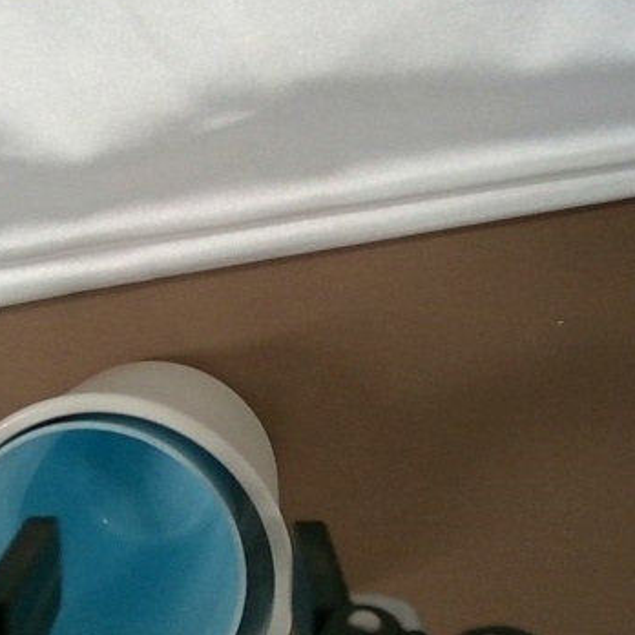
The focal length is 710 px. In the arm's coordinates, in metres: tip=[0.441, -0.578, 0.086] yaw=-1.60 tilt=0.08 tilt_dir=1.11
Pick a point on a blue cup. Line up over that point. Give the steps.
Blue cup: at (143, 504)
Going straight down, the gripper lands at: (206, 476)
Gap right in the picture: about -0.023 m
Gap up in the picture: about -0.012 m
Picture right, in the arm's axes = (cos(yaw), sin(yaw)) = (cos(-1.60), sin(-1.60)) = (-0.029, -1.000)
Picture up, in the arm's axes = (-sin(yaw), cos(yaw)) = (1.000, -0.029)
Move = gap right * picture right + gap up * picture up = -0.023 * (-0.029, -1.000) + (-0.012) * (1.000, -0.029) = (-0.011, 0.023) m
Goal = tip + move = (0.441, -0.578) + (-0.011, 0.023) = (0.430, -0.555) m
Distance to move = sqrt((-0.011)^2 + 0.023^2) = 0.025 m
Lined up before the move (within 0.02 m)? 0.025 >= 0.02, so no
